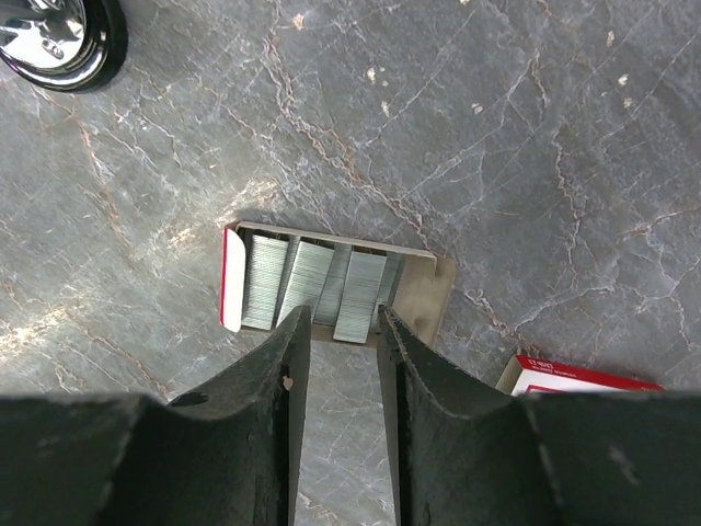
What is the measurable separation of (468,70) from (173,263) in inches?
4.64

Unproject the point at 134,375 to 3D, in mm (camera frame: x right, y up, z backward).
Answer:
(-88, -46, -175)

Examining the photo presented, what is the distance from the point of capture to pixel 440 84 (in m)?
0.130

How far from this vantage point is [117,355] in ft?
0.559

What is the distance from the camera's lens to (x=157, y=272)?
15.5 cm

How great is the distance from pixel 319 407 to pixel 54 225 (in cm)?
12.2

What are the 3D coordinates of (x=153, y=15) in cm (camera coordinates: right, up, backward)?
(-5.6, 7.1, -12.2)

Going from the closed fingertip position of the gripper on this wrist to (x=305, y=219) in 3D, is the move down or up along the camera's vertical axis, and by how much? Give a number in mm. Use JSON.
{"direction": "up", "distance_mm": 33}

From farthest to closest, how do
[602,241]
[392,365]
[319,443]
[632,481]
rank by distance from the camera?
1. [319,443]
2. [602,241]
3. [392,365]
4. [632,481]

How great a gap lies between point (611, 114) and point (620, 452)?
0.445ft

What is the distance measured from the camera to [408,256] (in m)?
0.145

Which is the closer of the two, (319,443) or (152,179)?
(152,179)

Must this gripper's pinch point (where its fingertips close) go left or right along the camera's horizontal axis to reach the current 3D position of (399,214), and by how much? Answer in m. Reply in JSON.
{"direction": "right", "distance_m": 0.020}

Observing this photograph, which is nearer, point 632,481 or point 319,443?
point 632,481

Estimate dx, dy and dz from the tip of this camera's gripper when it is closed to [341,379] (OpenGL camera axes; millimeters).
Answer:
(-1, -30, -28)

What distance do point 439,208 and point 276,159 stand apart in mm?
57

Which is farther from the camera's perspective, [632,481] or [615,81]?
[615,81]

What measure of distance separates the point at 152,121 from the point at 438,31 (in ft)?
0.300

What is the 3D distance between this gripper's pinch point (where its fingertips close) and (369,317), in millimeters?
11

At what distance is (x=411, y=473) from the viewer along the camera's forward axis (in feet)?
0.268

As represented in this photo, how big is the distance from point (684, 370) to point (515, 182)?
11.7cm

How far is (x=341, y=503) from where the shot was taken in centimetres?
20.9

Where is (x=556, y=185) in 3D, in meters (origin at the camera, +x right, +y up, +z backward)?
(0.071, 0.026, -0.144)

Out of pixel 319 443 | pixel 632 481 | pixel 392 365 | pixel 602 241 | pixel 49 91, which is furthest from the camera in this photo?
pixel 319 443

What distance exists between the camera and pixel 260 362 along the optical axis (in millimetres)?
96

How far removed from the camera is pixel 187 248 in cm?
15.2

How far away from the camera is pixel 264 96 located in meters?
0.131
